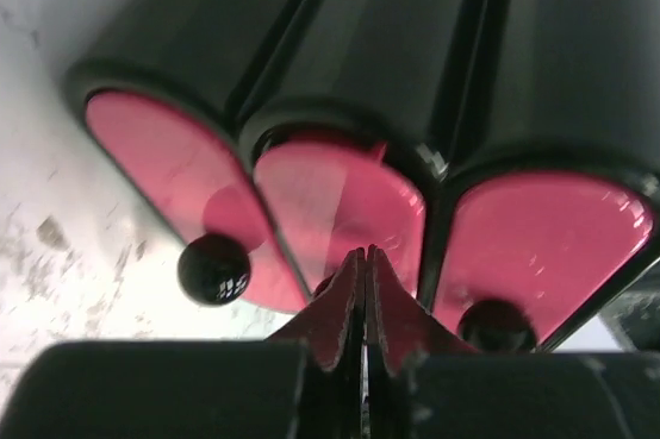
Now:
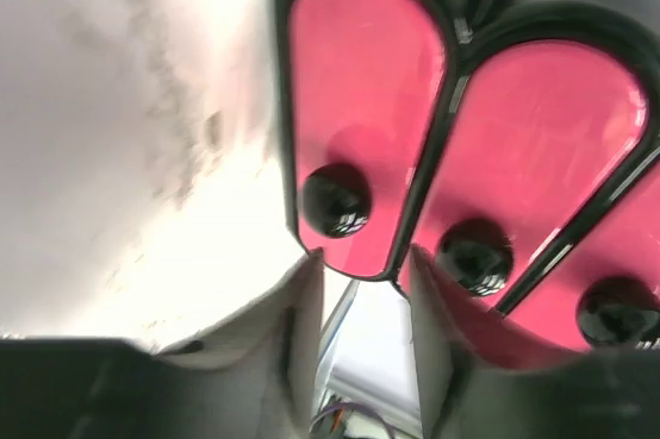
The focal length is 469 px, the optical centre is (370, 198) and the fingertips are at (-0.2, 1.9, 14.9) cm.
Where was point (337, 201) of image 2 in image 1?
[215, 271]
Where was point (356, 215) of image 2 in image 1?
[234, 280]
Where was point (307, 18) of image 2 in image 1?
[100, 127]
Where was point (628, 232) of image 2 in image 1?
[471, 265]
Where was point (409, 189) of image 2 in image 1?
[278, 247]
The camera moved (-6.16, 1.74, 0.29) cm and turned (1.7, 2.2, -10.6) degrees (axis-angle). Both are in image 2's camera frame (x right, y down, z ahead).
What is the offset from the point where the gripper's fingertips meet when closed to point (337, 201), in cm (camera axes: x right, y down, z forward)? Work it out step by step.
In image 1: (215, 271)
Lens distortion: small
Without the rotation = (215, 271) rotated by (-1.7, -2.2, 10.6) degrees = (182, 254)
Shift in x = 182 - 337 = -155 px
Pixels from centre = 182 - 370 = -188 px
Depth = (focal length × move right - pixels from centre × move ahead) / shift = (469 × (-6.16) - (-188) × 0.29) / (-155) = (-2889.04 - (-54.52)) / (-155) = -2834.52 / (-155) = 18.3 cm
Right of the camera = (x - centre x) × depth / focal length = (337 - 370) × 18.3 / 469 = -1.3 cm
Down from the camera = (y - centre y) × depth / focal length = (201 - 198) × 18.3 / 469 = 0.1 cm
From the fingertips = (right, down, depth) - fingertips = (-1.3, 0.1, 18.3) - (-0.2, 1.9, 14.9) = (-1.1, -1.8, 3.4) cm
Between the fingers? no
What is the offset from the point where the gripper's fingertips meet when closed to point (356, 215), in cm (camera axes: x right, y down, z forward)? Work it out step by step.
In image 1: (234, 280)
Lens distortion: small
Without the rotation = (234, 280) rotated by (-1.7, -2.2, 10.6) degrees = (199, 267)
Shift in x = 199 - 356 = -157 px
Pixels from centre = 199 - 370 = -171 px
Depth = (focal length × move right - pixels from centre × move ahead) / shift = (469 × (-6.16) - (-171) × 0.29) / (-157) = (-2889.04 - (-49.59)) / (-157) = -2839.45 / (-157) = 18.1 cm
Right of the camera = (x - centre x) × depth / focal length = (356 - 370) × 18.1 / 469 = -0.5 cm
Down from the camera = (y - centre y) × depth / focal length = (215 - 198) × 18.1 / 469 = 0.7 cm
From the fingertips = (right, down, depth) - fingertips = (-0.5, 0.7, 18.1) - (-0.2, 1.9, 14.9) = (-0.3, -1.2, 3.2) cm
Between the fingers? no
